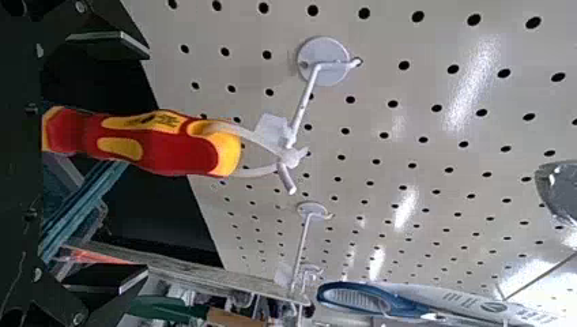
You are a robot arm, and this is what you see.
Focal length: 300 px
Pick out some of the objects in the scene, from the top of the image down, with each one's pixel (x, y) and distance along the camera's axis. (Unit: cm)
- white pegboard hook: [323, 60]; 18.7 cm
- red and yellow screwdriver: [159, 142]; 13.1 cm
- white pegboard hook: [310, 211]; 31.1 cm
- green handled tool: [146, 307]; 37.7 cm

